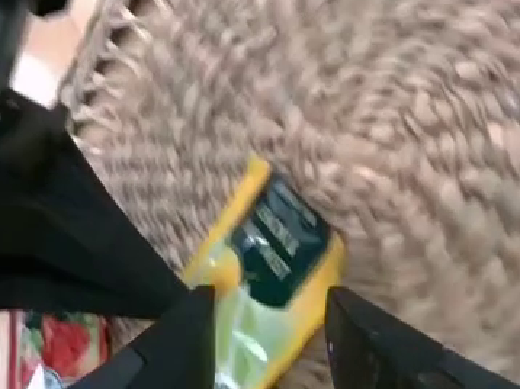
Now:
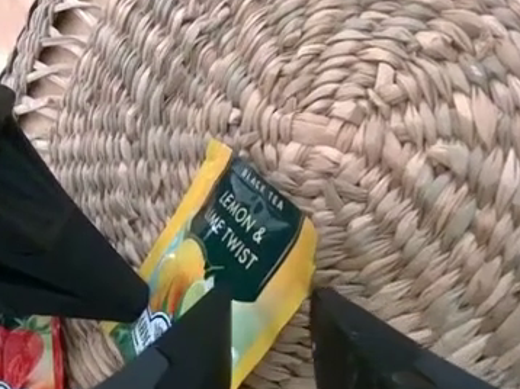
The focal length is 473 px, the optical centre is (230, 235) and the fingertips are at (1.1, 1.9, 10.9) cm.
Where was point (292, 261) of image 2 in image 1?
[322, 273]
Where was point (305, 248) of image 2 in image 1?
[335, 262]
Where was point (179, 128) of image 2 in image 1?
[224, 142]
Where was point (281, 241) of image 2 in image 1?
[312, 254]
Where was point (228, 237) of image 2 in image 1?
[264, 247]
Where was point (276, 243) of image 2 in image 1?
[308, 255]
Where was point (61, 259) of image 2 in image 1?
[108, 262]
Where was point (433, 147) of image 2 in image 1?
[465, 173]
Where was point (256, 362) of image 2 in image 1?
[284, 367]
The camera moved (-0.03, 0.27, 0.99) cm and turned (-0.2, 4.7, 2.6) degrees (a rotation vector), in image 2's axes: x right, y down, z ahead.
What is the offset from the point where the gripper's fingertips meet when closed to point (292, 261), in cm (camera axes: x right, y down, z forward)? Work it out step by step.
In image 1: (322, 273)
Lens distortion: small
With the camera's turn undone = (322, 273) rotated by (0.2, -4.7, -2.6) degrees = (284, 268)
Shift in x = 284 - 292 = -8 px, too small to triangulate
Depth ≈ 12.5 cm
Right of the camera = (x - centre x) × depth / focal length = (292 - 230) × 12.5 / 473 = 1.6 cm
Down from the camera = (y - centre y) × depth / focal length = (261 - 235) × 12.5 / 473 = 0.7 cm
Offset = (right, down, depth) - fingertips = (1.6, 0.7, 12.5) - (1.1, 1.9, 10.9) = (0.5, -1.2, 1.6) cm
Between the fingers? no
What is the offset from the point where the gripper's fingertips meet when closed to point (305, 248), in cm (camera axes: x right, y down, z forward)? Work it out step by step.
In image 1: (335, 262)
Lens distortion: small
With the camera's turn undone = (335, 262) rotated by (0.2, -4.7, -2.6) degrees = (296, 256)
Shift in x = 296 - 305 = -9 px, too small to triangulate
Depth ≈ 12.6 cm
Right of the camera = (x - centre x) × depth / focal length = (305 - 230) × 12.6 / 473 = 2.0 cm
Down from the camera = (y - centre y) × depth / focal length = (248 - 235) × 12.6 / 473 = 0.3 cm
Offset = (right, down, depth) - fingertips = (2.0, 0.3, 12.6) - (1.1, 1.9, 10.9) = (0.9, -1.6, 1.7) cm
Between the fingers? no
